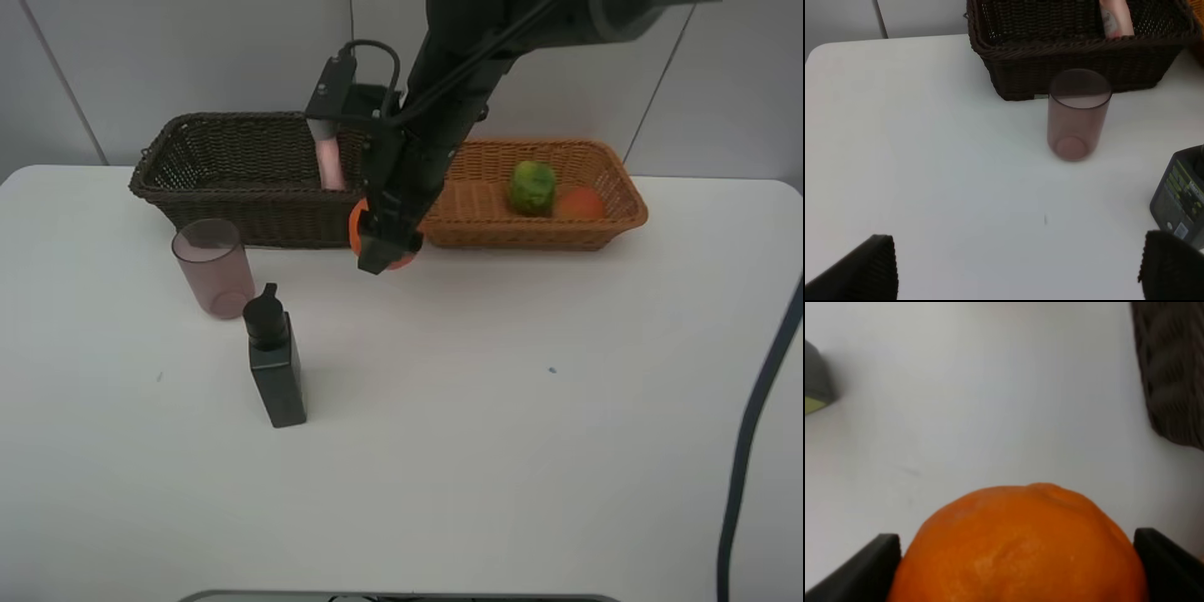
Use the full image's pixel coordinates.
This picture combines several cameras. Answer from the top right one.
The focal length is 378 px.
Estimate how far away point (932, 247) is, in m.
0.410
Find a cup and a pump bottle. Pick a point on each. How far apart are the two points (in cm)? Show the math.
Cup: at (1078, 116), depth ≈ 40.9 cm
Pump bottle: at (1182, 200), depth ≈ 36.3 cm
Offset in the image plane ≈ 12.2 cm
Depth offset = 40.9 - 36.3 = 4.6 cm
Straight-line distance = sqrt(offset in the image plane^2 + depth offset^2) = sqrt(12.2^2 + 4.6^2) = 13.0 cm
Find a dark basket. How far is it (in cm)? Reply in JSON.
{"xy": [1023, 75], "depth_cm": 51.0}
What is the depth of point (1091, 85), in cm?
42.8
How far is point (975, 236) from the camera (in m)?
0.418
